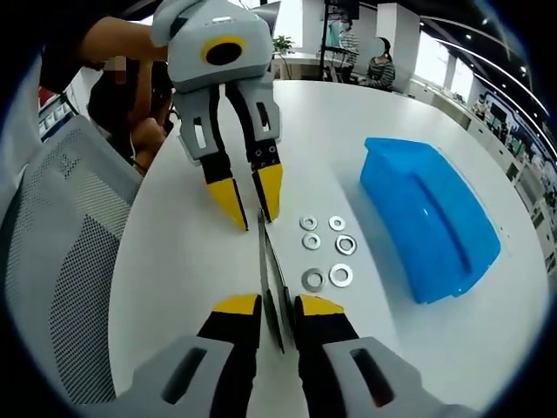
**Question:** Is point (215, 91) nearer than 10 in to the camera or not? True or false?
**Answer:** True

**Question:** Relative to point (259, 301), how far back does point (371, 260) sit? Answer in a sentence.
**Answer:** Point (371, 260) is farther by 1.4 in.

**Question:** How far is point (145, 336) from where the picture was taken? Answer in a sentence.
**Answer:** Point (145, 336) sits about 3.6 in away.

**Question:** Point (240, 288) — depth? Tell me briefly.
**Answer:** Roughly 5.0 in from the viewpoint.

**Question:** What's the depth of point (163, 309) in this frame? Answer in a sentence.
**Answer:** Its depth is about 4.3 in.

